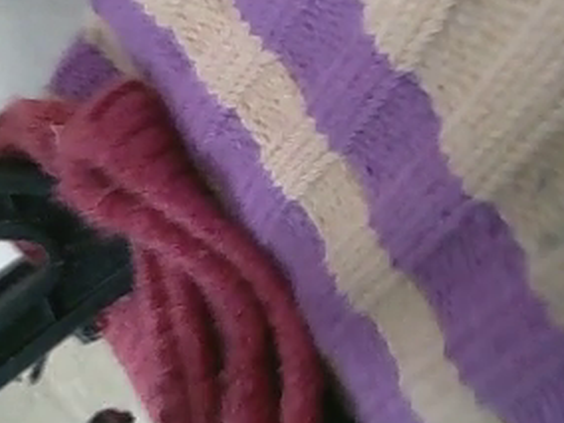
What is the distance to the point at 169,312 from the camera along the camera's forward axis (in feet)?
0.303

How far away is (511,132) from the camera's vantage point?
61mm

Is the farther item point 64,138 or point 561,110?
point 64,138

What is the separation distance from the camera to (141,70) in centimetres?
9.6

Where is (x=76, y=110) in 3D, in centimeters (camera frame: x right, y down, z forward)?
(-2.6, -1.3, 9.9)

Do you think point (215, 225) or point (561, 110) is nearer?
point (561, 110)

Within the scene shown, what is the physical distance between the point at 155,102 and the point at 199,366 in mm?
31

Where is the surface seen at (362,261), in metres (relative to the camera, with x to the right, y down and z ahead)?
(0.007, 0.005, 0.075)

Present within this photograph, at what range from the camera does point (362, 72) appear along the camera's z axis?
0.069 m

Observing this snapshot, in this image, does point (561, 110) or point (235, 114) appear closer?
point (561, 110)

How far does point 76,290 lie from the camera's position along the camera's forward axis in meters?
0.113

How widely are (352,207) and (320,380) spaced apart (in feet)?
0.066

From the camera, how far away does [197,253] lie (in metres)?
0.085

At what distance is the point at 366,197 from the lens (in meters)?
0.072

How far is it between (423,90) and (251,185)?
0.079ft

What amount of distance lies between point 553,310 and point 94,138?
0.175ft

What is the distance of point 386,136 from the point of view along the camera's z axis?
6.9 cm

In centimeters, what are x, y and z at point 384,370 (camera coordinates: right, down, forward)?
(1.0, 1.5, 7.6)

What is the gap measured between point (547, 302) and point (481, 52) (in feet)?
0.067

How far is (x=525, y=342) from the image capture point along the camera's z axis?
6.5cm
